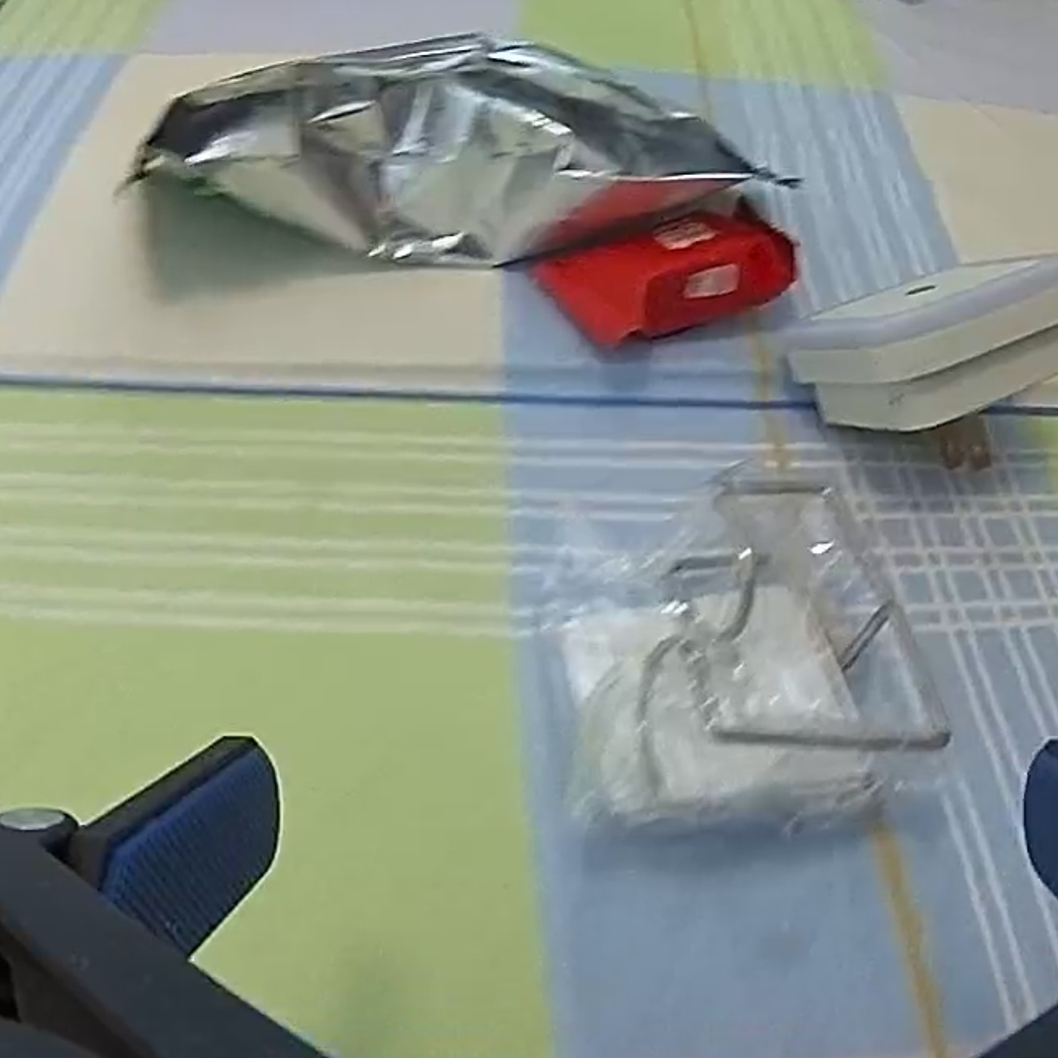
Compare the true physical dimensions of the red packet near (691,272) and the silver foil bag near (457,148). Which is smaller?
the red packet

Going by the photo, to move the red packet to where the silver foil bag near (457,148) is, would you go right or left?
left

